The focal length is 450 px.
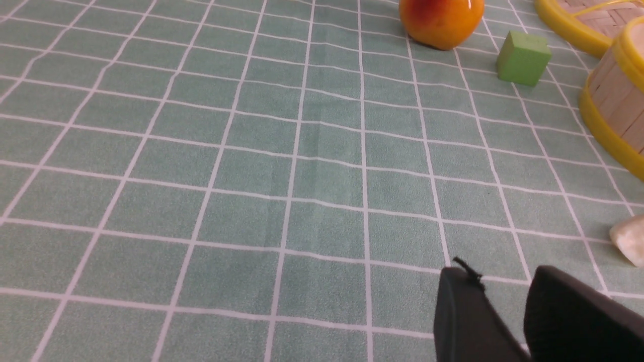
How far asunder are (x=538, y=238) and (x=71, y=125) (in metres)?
0.308

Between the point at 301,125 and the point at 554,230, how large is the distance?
0.611 ft

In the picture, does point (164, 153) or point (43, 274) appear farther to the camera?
point (164, 153)

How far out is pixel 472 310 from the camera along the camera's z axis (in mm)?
93

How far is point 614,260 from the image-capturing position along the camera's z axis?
29.1cm

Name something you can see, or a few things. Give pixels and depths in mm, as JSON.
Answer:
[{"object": "dumpling", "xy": [629, 239], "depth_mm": 287}, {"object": "steamer wall", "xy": [616, 105], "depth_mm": 358}]

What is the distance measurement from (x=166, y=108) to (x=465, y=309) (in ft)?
0.903

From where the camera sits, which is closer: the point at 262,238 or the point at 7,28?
the point at 262,238

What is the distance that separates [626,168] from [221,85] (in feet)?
1.043

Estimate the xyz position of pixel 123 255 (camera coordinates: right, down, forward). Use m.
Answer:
(-0.103, 0.035, 0.233)

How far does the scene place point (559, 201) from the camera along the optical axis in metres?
0.320

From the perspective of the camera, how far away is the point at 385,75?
0.392m

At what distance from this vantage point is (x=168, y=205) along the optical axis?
0.260 metres

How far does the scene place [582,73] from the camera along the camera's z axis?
45.2 cm

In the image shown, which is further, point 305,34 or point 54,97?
point 305,34

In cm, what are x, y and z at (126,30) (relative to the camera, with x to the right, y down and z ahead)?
(-16.4, -12.9, 37.7)

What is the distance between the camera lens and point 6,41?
1.121ft

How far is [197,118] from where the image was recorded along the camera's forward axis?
0.315 meters
